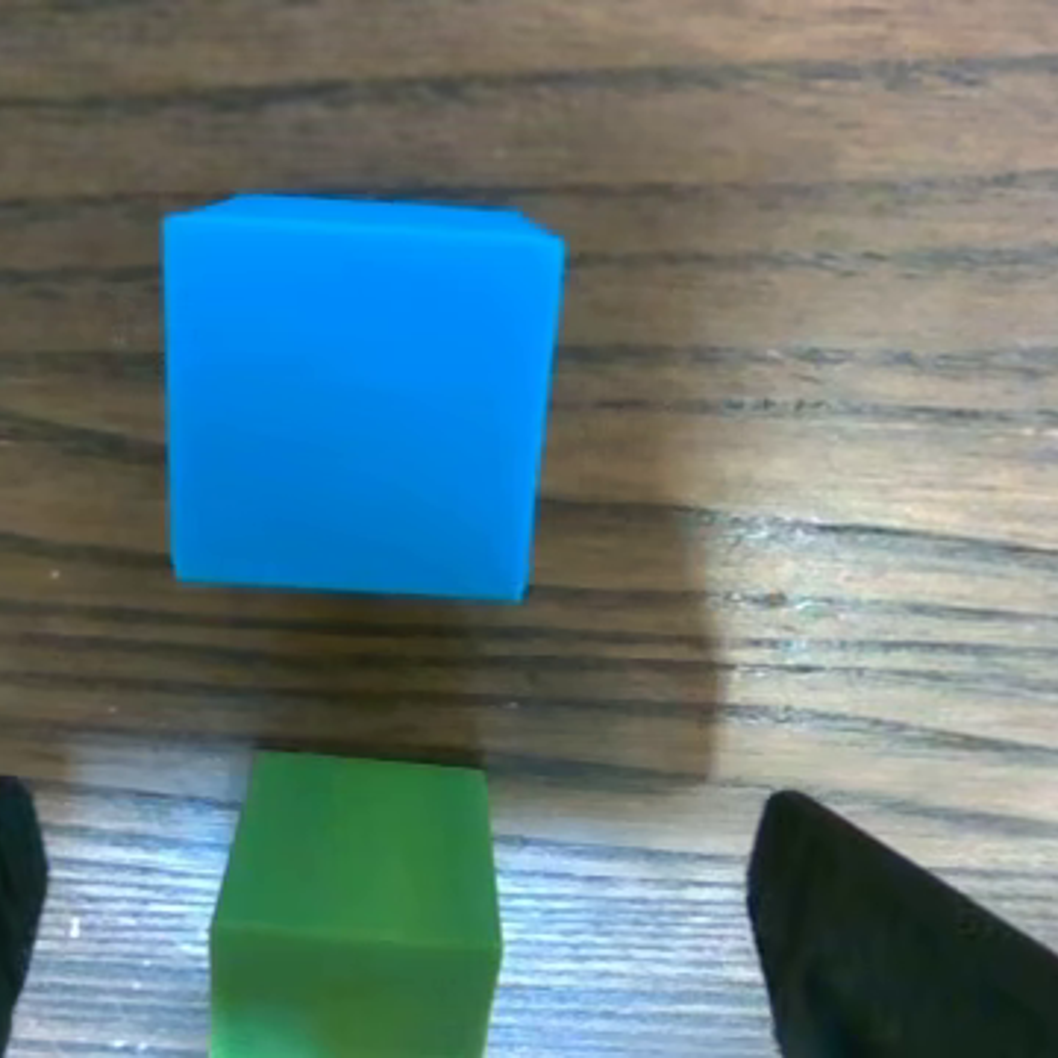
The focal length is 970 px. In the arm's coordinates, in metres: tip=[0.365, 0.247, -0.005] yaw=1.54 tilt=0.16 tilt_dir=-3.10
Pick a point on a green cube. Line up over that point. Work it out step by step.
Green cube: pixel (357, 862)
Going straight down, the gripper lands at: (392, 834)
Error right in the picture ≈ -0.003 m
Error up in the picture ≈ 0.003 m
Picture right, in the arm's axes = (cos(yaw), sin(yaw)) = (cos(1.54), sin(1.54)) = (0.031, 1.000)
Picture up, in the arm's axes = (-sin(yaw), cos(yaw)) = (-1.000, 0.031)
Move = error right * picture right + error up * picture up = -0.003 * (0.031, 1.000) + 0.003 * (-1.000, 0.031) = (-0.003, -0.003) m
New position = tip + move = (0.365, 0.247) + (-0.003, -0.003) = (0.362, 0.244) m
Distance to move = sqrt((-0.003)^2 + (-0.003)^2) = 0.004 m
Lined up already (within 0.02 m)? 0.004 < 0.02, so yes
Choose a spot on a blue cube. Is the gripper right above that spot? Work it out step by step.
Blue cube: pixel (357, 395)
Going straight down, the gripper lands at: (392, 834)
Error right in the picture ≈ -0.004 m
Error up in the picture ≈ 0.050 m
Picture right, in the arm's axes = (cos(yaw), sin(yaw)) = (cos(1.54), sin(1.54)) = (0.031, 1.000)
Picture up, in the arm's axes = (-sin(yaw), cos(yaw)) = (-1.000, 0.031)
Move = error right * picture right + error up * picture up = -0.004 * (0.031, 1.000) + 0.050 * (-1.000, 0.031) = (-0.050, -0.002) m
New position = tip + move = (0.365, 0.247) + (-0.050, -0.002) = (0.315, 0.245) m
Distance to move = sqrt((-0.050)^2 + (-0.002)^2) = 0.050 m
Lined up (within 0.02 m)? 0.050 >= 0.02, so no
